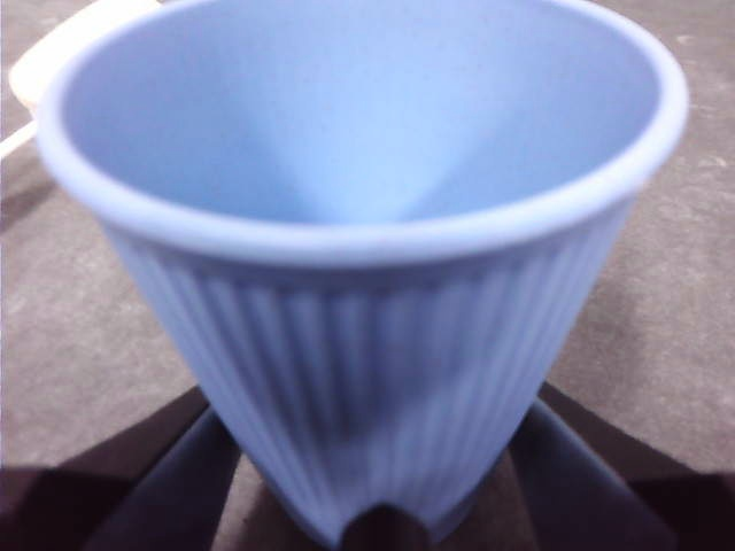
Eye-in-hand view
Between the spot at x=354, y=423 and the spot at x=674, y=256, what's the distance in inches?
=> The spot at x=354, y=423 and the spot at x=674, y=256 sit about 7.0in from each other.
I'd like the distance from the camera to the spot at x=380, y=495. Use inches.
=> From the lens, the spot at x=380, y=495 is about 3.4in away.
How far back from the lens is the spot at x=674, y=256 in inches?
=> The spot at x=674, y=256 has a depth from the camera of 7.8in.
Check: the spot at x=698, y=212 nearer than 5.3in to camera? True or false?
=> False.
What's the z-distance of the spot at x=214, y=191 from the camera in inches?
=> The image puts the spot at x=214, y=191 at a depth of 3.7in.
